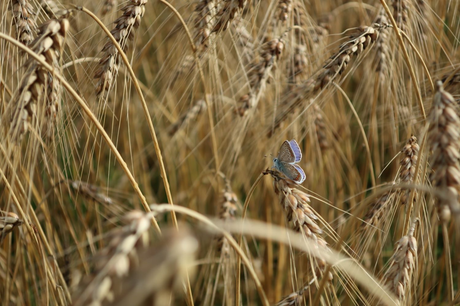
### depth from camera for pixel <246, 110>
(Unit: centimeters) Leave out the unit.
43.9

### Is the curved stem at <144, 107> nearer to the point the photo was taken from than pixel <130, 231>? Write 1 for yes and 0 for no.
0

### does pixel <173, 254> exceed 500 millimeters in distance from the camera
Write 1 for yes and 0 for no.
0

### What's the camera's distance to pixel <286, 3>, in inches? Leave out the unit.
17.0

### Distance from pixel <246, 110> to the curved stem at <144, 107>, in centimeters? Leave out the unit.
12.3

